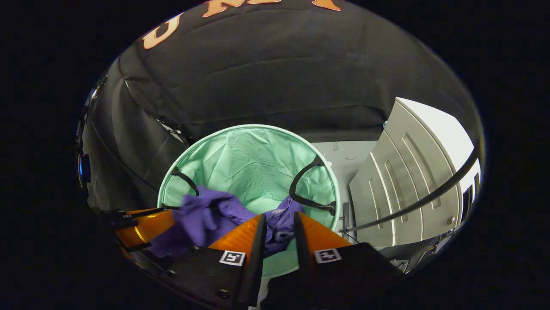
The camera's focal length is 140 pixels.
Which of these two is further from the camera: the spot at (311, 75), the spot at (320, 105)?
spot at (320, 105)

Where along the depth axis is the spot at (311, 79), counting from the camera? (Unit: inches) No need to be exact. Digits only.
23

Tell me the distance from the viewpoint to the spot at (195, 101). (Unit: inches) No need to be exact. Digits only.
27

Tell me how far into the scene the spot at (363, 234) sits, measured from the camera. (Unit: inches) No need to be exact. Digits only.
19

